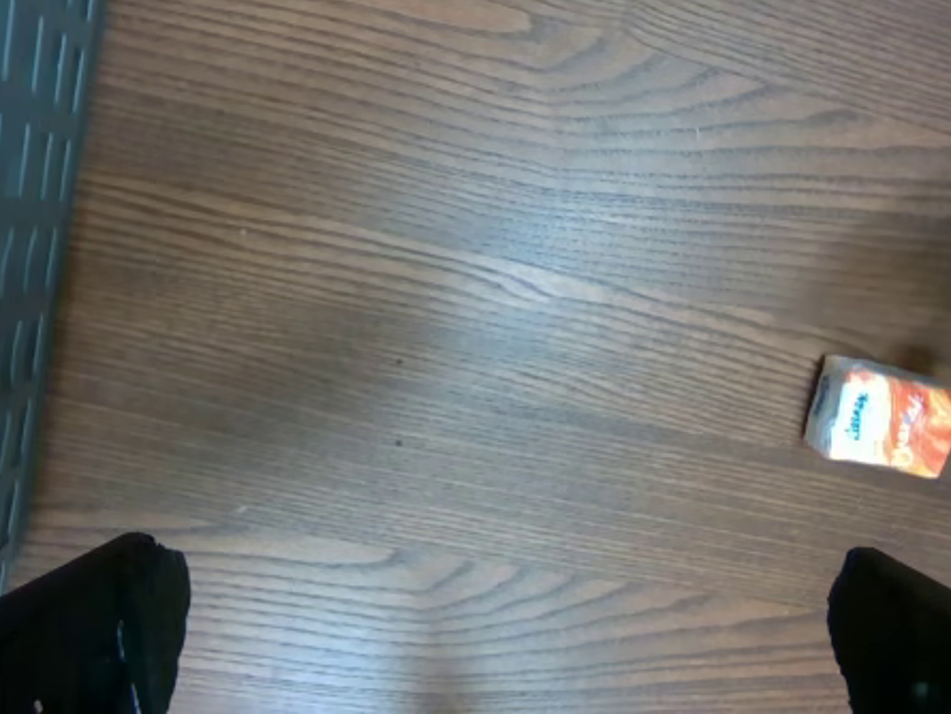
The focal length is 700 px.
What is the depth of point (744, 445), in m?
0.392
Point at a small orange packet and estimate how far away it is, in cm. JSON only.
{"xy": [885, 413], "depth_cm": 37.0}
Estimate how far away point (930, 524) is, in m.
0.417
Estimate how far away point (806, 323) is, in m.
0.388
